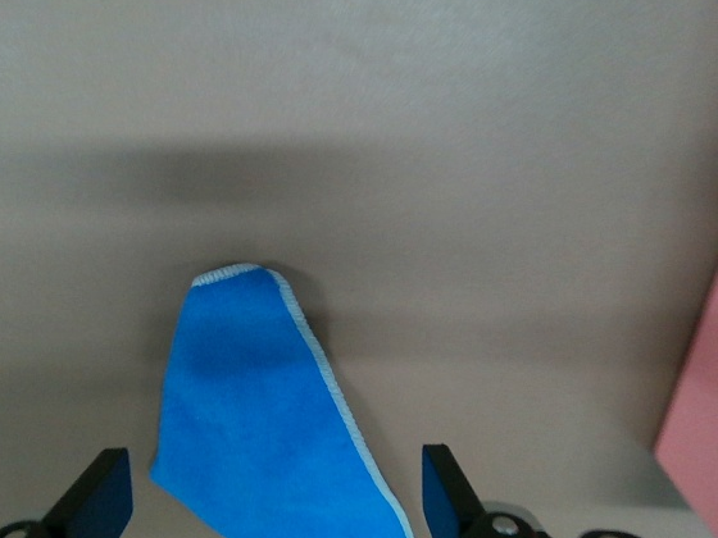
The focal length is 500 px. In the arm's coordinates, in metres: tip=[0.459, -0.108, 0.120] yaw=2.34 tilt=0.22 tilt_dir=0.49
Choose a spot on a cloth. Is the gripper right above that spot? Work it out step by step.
Cloth: pixel (271, 438)
Going straight down, the gripper lands at: (301, 313)
Error right in the picture: about -0.019 m
Error up in the picture: about -0.084 m
Picture right, in the arm's axes = (cos(yaw), sin(yaw)) = (cos(2.34), sin(2.34)) = (-0.696, 0.718)
Picture up, in the arm's axes = (-sin(yaw), cos(yaw)) = (-0.718, -0.696)
Move = error right * picture right + error up * picture up = -0.019 * (-0.696, 0.718) + (-0.084) * (-0.718, -0.696) = (0.074, 0.045) m
Goal = tip + move = (0.459, -0.108) + (0.074, 0.045) = (0.533, -0.063) m
Length of the move = sqrt(0.074^2 + 0.045^2) = 0.087 m
Lined up (within 0.02 m)? 0.087 >= 0.02, so no
